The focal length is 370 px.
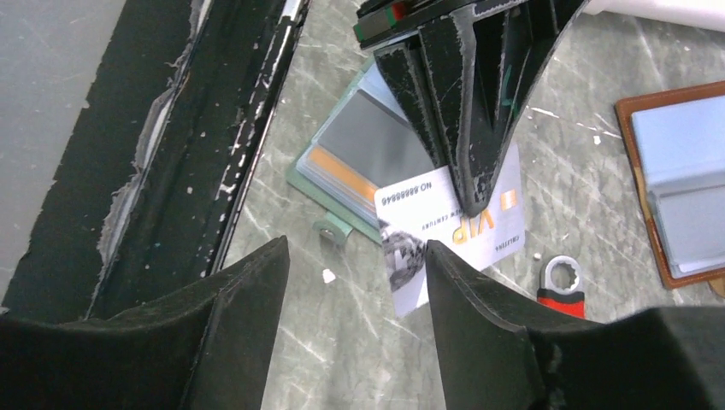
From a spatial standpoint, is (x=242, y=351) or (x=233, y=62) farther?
(x=233, y=62)

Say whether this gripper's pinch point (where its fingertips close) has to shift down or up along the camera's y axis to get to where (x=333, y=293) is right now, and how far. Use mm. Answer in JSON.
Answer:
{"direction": "down", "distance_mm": 45}

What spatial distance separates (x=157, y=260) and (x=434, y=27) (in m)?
0.23

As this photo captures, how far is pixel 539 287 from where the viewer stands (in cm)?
28.2

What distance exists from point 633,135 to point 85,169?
0.41 metres

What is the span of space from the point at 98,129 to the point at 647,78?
436mm

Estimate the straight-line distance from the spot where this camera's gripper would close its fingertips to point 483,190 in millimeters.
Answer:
60

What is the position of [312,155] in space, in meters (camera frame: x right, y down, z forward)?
(-0.039, -0.033, 0.256)

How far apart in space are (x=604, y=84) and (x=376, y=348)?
0.29 metres

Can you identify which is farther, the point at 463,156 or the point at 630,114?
the point at 630,114

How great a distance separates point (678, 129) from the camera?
0.989ft

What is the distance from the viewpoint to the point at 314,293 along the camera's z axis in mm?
262

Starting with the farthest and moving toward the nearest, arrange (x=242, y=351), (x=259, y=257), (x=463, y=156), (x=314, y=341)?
(x=314, y=341), (x=463, y=156), (x=259, y=257), (x=242, y=351)

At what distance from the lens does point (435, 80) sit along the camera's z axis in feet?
0.45

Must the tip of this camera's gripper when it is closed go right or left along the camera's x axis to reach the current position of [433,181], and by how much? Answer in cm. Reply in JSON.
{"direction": "right", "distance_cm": 3.2}

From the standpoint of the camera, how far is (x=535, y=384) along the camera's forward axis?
0.05 m

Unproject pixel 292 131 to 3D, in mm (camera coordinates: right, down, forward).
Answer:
(-57, -53, 275)

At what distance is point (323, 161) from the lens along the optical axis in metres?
0.26

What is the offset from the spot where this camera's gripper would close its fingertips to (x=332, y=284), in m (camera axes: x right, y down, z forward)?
(-0.021, 0.039, 0.115)

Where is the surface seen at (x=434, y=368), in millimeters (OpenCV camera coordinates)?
(47, 119, 266)

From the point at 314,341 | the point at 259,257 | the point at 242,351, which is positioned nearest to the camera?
the point at 242,351

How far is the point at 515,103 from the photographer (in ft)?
0.52

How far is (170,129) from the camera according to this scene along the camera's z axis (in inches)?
10.36

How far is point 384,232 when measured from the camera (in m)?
0.14

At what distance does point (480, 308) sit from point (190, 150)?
24.6 centimetres

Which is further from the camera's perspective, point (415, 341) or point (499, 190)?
point (415, 341)
